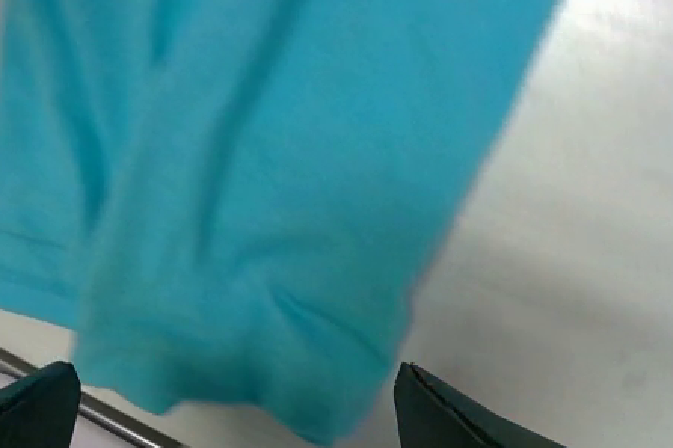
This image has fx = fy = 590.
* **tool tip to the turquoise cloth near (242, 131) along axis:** 82 mm.
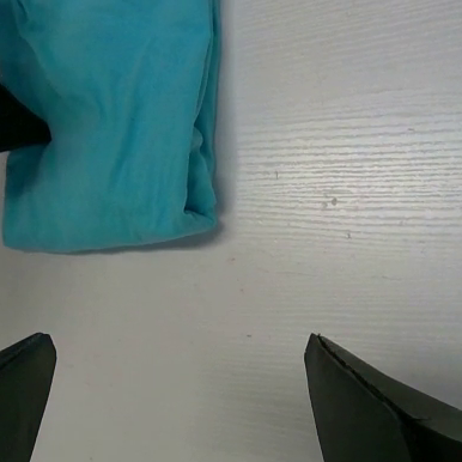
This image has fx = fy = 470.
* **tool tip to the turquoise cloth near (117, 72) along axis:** 239 mm.
